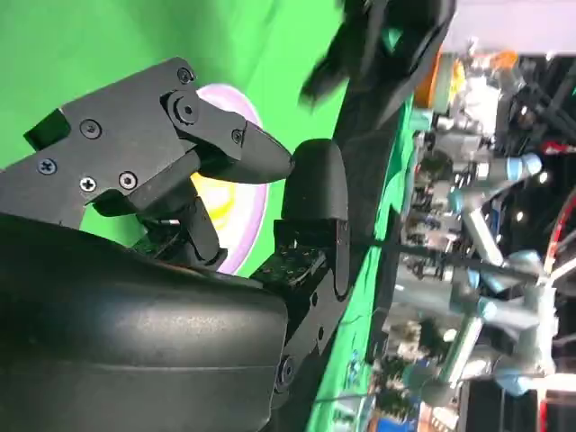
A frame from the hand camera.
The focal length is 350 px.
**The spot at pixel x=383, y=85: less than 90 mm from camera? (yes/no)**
No

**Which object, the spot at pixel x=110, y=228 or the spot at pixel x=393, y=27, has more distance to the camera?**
spot at pixel x=110, y=228

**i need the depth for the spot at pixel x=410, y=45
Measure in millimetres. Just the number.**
218

